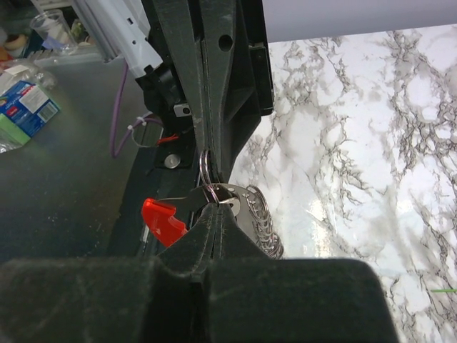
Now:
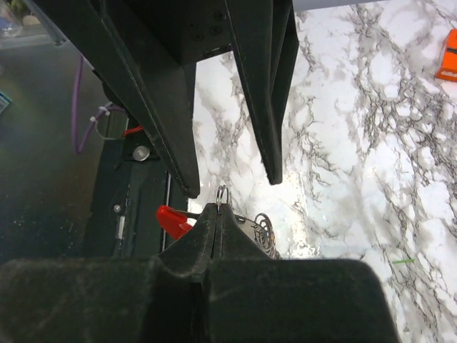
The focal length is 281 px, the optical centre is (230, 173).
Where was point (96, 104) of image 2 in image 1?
[134, 115]
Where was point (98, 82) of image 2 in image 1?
[139, 93]
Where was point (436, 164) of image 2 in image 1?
out of view
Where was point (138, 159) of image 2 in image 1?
[168, 167]
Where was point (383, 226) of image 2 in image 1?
[420, 250]
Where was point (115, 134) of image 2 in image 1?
[149, 143]
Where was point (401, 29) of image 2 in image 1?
[441, 54]
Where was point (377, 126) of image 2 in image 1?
[414, 147]
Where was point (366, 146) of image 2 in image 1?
[402, 166]
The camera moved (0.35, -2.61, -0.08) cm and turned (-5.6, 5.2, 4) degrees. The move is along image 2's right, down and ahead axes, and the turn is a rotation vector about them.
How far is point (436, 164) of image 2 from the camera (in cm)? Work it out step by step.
Match in image 1: out of view, so can't triangulate
Depth by eye ~ 41.3 cm
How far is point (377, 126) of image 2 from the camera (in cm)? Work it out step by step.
Match in image 1: (414, 147)
Lens distortion: small
With the camera's turn undone = (414, 147) rotated by (5.6, -5.2, -4) degrees = (379, 110)
Disparity in y = 110 - 126 = -16 px
Pixels from centre = 110 - 173 = -63 px
Depth = (focal length * move down - pixels from centre * move ahead) / disparity = (281 * (-2.61) - (-63) * (-0.08)) / (-16) = (-733.41 - 5.04) / (-16) = -738.45 / (-16) = 46.2 cm
